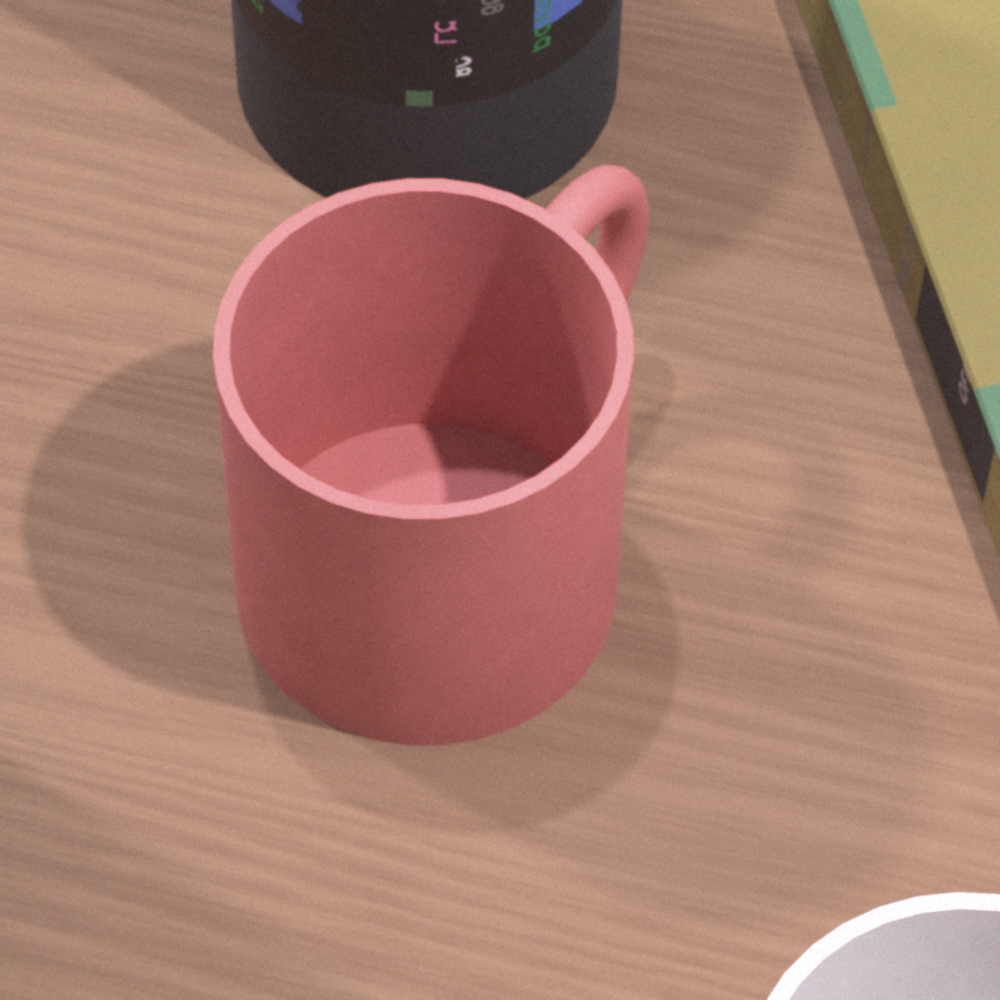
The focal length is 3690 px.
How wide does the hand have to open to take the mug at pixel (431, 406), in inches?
Approximately 3.1 inches
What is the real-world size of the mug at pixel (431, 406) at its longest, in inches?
Approximately 4.5 inches
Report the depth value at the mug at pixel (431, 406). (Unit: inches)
Approximately 30.9 inches
